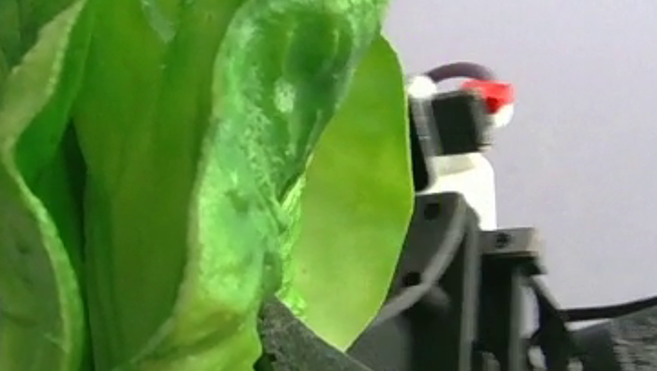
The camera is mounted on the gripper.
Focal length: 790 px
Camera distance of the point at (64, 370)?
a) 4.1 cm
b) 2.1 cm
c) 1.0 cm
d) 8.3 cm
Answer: d)
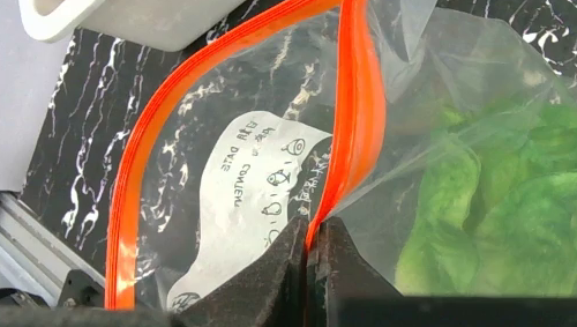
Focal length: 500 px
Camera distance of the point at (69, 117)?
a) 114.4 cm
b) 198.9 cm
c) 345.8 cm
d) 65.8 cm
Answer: d)
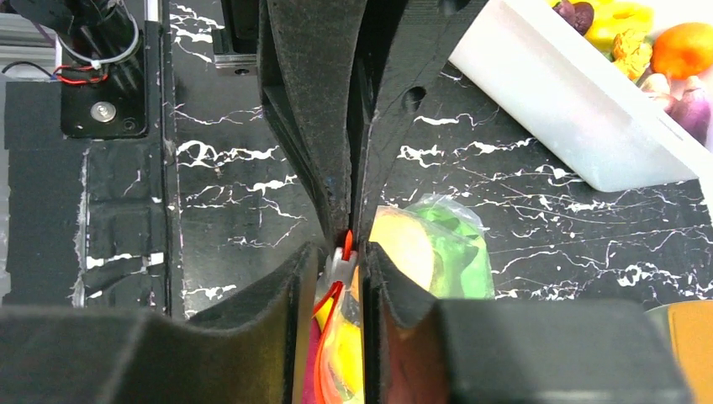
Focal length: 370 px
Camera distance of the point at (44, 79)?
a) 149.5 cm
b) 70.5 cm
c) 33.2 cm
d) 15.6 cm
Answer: c)
